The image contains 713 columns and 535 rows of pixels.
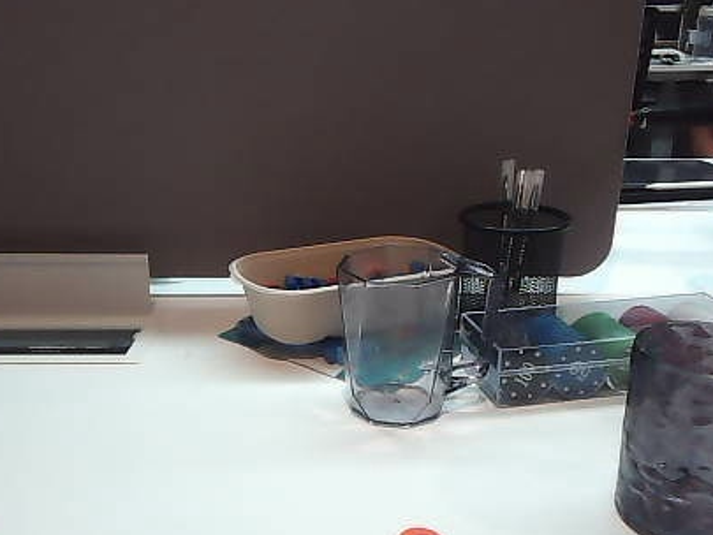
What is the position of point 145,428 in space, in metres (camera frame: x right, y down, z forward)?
(-0.137, 0.104, 0.513)

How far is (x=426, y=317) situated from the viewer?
49.3 centimetres

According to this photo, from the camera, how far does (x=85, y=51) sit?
0.672 meters

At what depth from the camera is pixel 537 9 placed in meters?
0.660

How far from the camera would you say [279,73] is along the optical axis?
0.677m

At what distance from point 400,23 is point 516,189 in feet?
0.545

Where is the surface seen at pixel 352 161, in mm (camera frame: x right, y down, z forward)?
(-3, -92, 702)

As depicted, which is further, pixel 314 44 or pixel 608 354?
pixel 314 44

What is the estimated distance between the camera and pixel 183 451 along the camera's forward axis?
1.595 ft

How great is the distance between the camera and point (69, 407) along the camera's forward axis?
54.2cm

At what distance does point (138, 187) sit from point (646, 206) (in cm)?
70.5

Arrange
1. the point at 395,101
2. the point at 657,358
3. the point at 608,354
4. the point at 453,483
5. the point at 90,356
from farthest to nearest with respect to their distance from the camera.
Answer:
the point at 395,101 > the point at 90,356 > the point at 608,354 > the point at 453,483 > the point at 657,358

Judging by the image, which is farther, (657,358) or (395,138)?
(395,138)

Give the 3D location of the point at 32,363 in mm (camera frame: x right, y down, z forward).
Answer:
(-248, 73, 609)

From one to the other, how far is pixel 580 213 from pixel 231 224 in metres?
0.311

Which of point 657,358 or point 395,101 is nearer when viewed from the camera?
point 657,358

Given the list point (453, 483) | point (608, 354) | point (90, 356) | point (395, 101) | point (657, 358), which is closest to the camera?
point (657, 358)

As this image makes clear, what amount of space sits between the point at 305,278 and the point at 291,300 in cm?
9.2

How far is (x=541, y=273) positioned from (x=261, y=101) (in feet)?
0.899

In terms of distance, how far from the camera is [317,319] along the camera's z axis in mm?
598

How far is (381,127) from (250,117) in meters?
0.111

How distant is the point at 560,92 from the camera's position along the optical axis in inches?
26.84

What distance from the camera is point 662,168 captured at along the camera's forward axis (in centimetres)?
125.1
